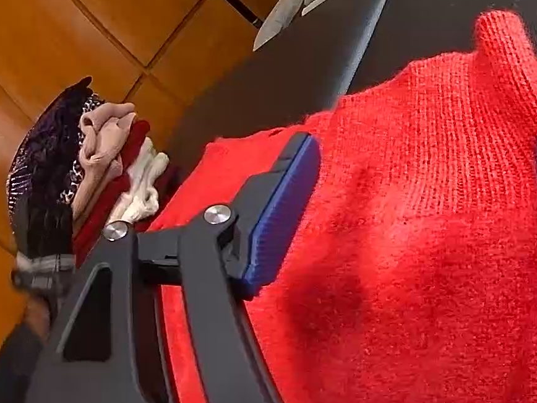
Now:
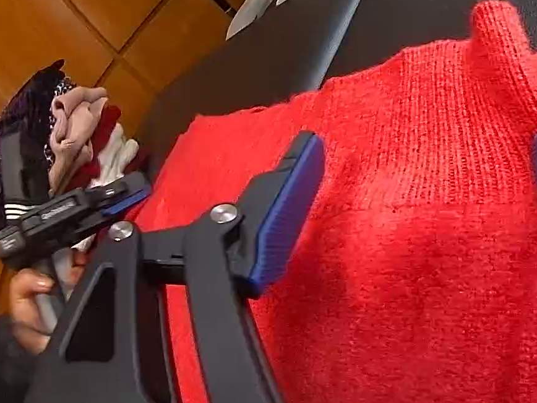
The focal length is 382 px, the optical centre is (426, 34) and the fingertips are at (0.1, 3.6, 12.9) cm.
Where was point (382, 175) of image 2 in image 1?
[394, 188]
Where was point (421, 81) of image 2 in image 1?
[428, 93]
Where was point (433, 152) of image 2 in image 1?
[443, 163]
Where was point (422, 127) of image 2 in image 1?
[431, 139]
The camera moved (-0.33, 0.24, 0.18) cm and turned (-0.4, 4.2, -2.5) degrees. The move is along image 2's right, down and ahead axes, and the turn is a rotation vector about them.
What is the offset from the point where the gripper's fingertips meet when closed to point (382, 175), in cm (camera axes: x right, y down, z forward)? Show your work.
Same point in image 1: (394, 188)
Lens distortion: too large to triangulate
Estimated depth ≈ 12.7 cm
Right of the camera ≈ -1.6 cm
Down from the camera ≈ 4.9 cm
Offset = (right, down, depth) − fingertips = (-1.6, 4.9, 12.7) − (0.1, 3.6, 12.9) = (-1.7, 1.3, -0.2) cm
Between the fingers? maybe
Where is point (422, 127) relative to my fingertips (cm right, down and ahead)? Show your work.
Same point in image 1: (431, 139)
Lens distortion: too large to triangulate
Estimated depth ≈ 13.9 cm
Right of the camera = (x − centre x) × depth / focal length = (422 − 426) × 13.9 / 382 = -0.1 cm
Down from the camera = (y − centre y) × depth / focal length = (127 − 34) × 13.9 / 382 = 3.4 cm
Offset = (right, down, depth) − fingertips = (-0.1, 3.4, 13.9) − (0.1, 3.6, 12.9) = (-0.2, -0.2, 1.0) cm
Between the fingers? maybe
